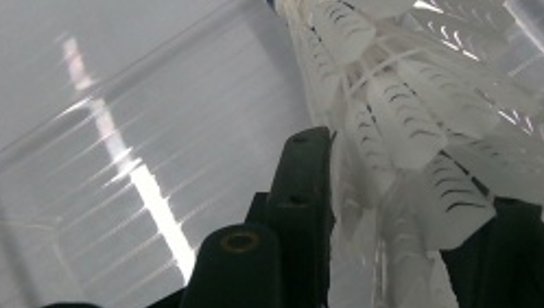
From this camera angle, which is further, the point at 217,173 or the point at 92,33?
the point at 92,33

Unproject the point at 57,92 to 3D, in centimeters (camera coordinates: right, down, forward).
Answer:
(-8.1, -2.3, 19.6)

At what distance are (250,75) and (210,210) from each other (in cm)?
5.0

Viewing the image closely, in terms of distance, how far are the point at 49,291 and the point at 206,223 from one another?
0.197ft

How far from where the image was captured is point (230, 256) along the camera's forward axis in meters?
0.07

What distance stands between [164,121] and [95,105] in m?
0.03

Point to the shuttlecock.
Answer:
(407,101)

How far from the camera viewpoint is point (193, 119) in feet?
0.58

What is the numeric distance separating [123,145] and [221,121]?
38mm

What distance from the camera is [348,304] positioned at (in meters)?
0.15

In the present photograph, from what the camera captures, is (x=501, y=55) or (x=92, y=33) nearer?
(x=501, y=55)

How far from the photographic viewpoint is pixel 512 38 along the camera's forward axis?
15.3 centimetres

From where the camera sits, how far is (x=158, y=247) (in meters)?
0.17

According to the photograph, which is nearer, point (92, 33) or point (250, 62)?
point (250, 62)

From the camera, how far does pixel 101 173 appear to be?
0.18m

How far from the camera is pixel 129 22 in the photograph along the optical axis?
0.20 m

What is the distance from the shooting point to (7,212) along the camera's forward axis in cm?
18.8

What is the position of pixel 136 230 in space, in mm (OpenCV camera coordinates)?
(-46, 27, 173)
